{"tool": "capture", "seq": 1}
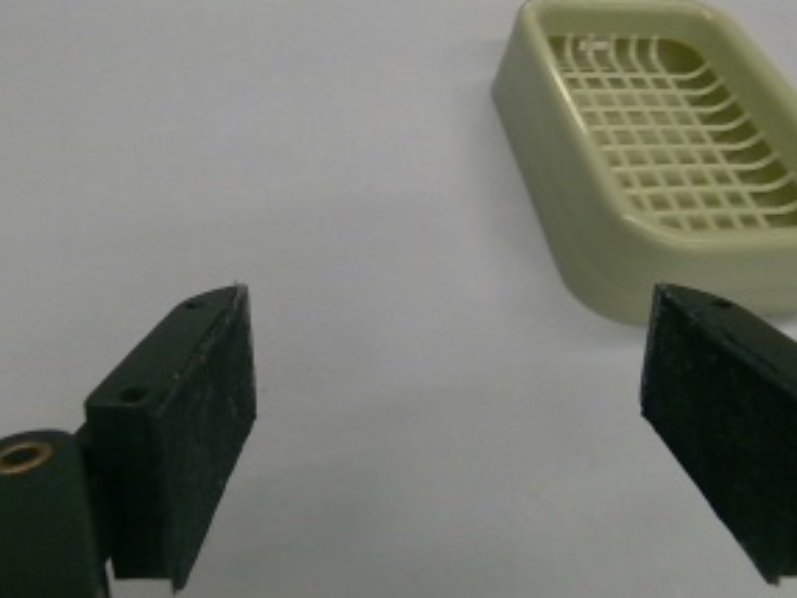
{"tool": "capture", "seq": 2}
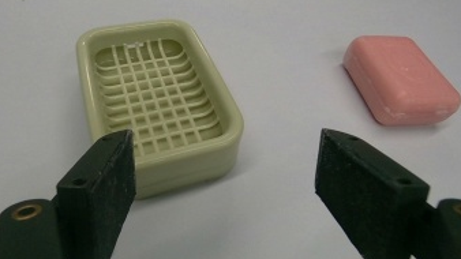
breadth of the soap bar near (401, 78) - 8.3cm
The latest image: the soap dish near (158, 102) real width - 8.2cm
